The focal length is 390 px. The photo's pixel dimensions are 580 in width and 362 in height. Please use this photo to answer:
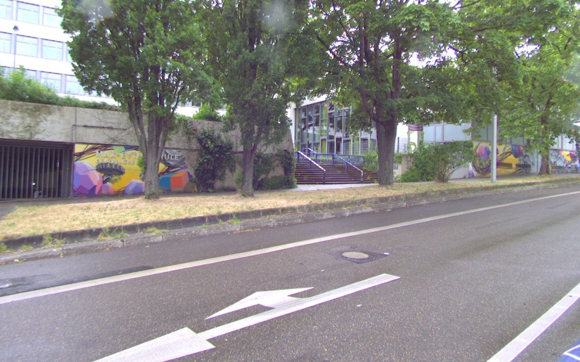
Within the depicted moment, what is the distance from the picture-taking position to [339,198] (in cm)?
1252

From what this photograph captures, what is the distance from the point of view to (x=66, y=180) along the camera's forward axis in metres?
17.5

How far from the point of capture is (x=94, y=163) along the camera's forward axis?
1691 cm

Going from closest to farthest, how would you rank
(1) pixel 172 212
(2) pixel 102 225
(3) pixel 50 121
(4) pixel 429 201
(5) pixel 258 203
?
(2) pixel 102 225 < (1) pixel 172 212 < (5) pixel 258 203 < (4) pixel 429 201 < (3) pixel 50 121

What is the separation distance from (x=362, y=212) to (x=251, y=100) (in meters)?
4.51

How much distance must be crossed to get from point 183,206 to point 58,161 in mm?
10079

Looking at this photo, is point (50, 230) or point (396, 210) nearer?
point (50, 230)

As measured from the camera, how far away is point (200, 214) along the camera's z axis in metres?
8.89

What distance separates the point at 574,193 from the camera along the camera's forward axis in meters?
18.5

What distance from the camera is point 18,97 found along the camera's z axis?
1561 cm

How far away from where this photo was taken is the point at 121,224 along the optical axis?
7.44 m

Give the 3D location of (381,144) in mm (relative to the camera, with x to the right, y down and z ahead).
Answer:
(4290, -1664, 18719)

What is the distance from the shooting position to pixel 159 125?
1251 cm

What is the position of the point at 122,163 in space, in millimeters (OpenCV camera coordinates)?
(-7762, -748, 17610)

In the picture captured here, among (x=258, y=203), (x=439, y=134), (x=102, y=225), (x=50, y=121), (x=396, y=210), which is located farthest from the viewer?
(x=439, y=134)

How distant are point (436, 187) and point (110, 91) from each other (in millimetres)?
13094

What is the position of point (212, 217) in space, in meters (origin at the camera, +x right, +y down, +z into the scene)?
(-1.78, 0.80, 8.95)

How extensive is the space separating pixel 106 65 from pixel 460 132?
1257 inches

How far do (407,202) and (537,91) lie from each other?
16.4 m

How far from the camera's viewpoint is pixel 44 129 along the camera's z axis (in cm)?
1574

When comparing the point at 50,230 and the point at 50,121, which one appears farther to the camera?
the point at 50,121

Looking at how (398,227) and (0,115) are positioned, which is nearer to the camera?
(398,227)

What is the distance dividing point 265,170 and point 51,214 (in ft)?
45.0
